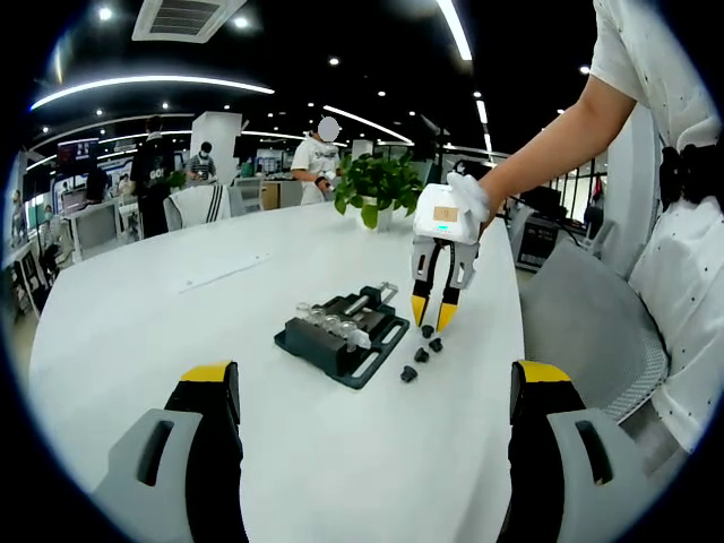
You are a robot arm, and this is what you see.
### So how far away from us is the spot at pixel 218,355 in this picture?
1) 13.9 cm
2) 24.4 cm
2) 24.4 cm

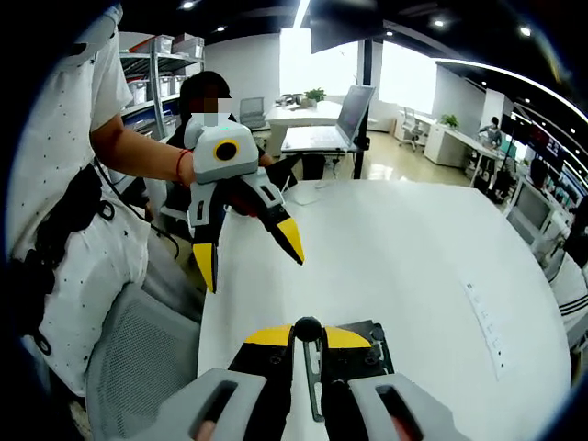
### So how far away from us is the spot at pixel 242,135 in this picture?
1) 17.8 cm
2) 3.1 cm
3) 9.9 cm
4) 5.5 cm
1) 17.8 cm

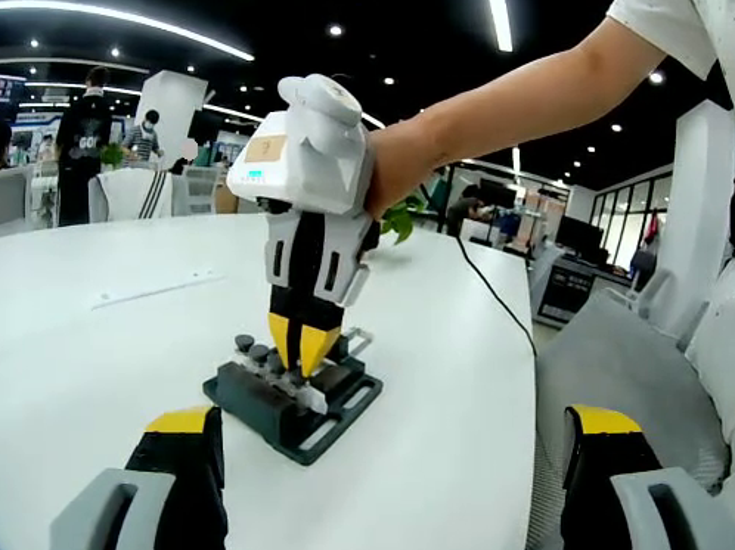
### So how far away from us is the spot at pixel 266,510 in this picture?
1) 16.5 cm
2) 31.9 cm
1) 16.5 cm

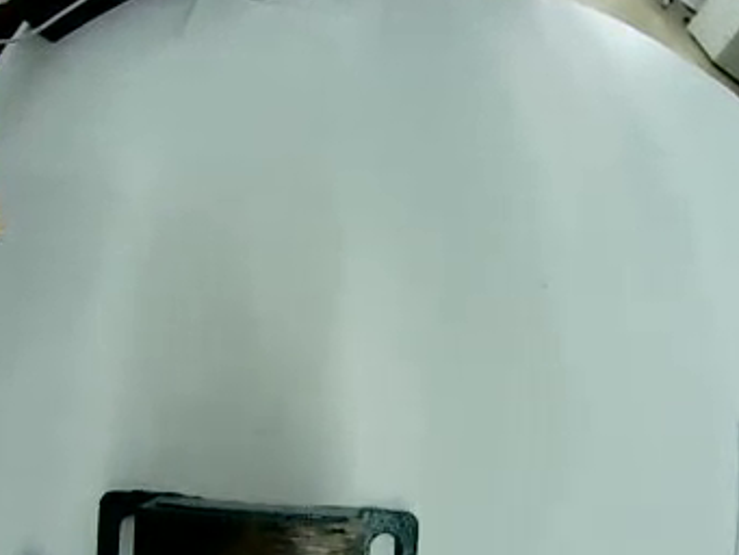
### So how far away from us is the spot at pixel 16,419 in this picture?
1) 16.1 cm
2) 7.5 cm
1) 16.1 cm

